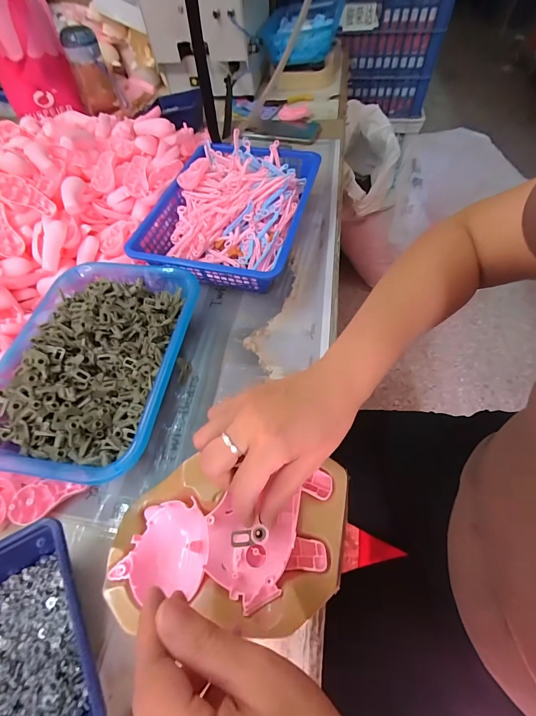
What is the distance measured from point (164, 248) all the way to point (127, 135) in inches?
9.18

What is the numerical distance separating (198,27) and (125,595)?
2.205 ft

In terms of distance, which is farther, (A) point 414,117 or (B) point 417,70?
(A) point 414,117

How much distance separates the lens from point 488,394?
3.636ft

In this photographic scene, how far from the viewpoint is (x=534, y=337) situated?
118.0cm

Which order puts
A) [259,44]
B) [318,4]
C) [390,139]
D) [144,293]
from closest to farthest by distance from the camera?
[144,293] → [259,44] → [318,4] → [390,139]

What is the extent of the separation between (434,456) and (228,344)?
14.09 inches

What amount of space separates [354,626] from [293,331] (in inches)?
14.35

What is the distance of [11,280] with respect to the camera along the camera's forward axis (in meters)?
0.421

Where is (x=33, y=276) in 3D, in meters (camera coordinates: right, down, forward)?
(-0.315, -0.110, 0.443)

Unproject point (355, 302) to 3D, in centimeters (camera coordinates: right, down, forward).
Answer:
(36.6, -23.3, 138.6)

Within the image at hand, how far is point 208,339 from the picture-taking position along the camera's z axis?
1.358ft

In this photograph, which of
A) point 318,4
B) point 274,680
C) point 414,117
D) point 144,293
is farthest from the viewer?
point 414,117

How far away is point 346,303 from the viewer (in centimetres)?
139.1

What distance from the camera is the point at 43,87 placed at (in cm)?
61.6

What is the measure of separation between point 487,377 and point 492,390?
49mm

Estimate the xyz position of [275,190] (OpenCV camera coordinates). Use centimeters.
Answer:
(1.0, -25.1, 49.3)

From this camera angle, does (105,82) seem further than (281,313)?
Yes

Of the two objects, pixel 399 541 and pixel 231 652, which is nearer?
pixel 231 652

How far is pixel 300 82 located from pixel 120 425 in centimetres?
85.1

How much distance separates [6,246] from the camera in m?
0.431

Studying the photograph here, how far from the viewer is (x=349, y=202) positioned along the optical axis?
3.222 feet

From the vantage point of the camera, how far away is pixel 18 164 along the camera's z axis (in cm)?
43.1
